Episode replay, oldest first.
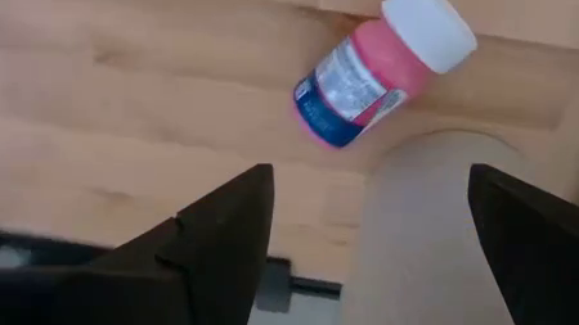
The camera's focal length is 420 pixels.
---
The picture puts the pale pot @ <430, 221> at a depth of 16.5cm.
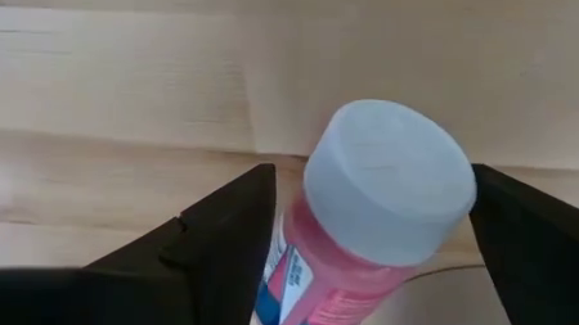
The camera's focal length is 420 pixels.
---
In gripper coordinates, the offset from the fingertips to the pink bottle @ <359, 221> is 0.5cm to the left, 0.1cm down and 1.7cm back.
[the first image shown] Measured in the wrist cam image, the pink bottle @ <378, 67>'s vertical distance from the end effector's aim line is 1.4cm up.
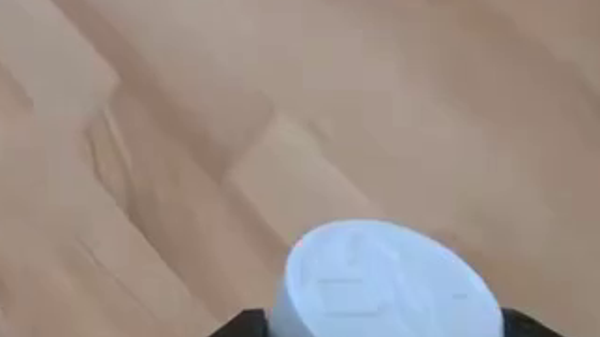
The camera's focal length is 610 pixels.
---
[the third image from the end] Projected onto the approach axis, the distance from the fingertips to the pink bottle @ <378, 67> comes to 6.1cm.
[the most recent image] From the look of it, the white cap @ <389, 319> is 9.3cm from the camera.
